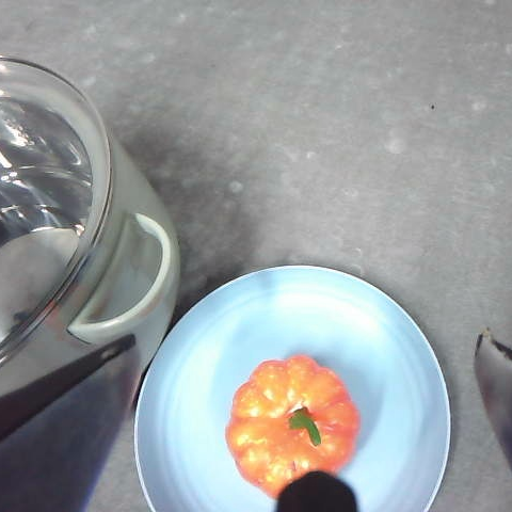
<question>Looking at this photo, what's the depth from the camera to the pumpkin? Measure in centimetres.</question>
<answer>27.3</answer>
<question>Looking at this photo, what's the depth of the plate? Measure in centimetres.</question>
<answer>34.2</answer>
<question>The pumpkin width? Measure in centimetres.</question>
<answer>7.4</answer>
